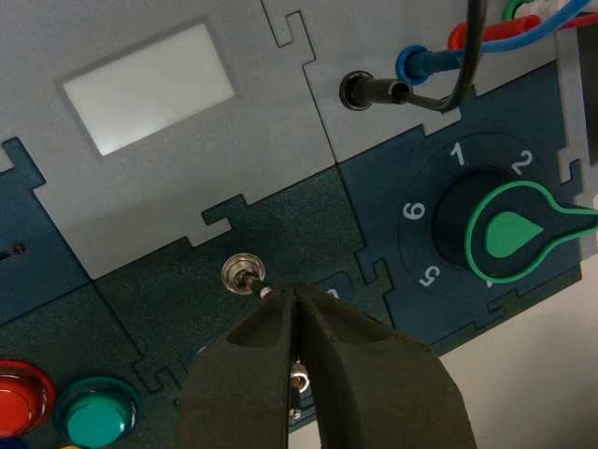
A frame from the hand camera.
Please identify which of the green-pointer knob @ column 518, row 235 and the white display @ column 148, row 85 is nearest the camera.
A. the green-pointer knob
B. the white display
B
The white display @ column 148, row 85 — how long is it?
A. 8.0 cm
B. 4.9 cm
B
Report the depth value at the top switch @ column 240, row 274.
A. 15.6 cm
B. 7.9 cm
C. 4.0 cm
A
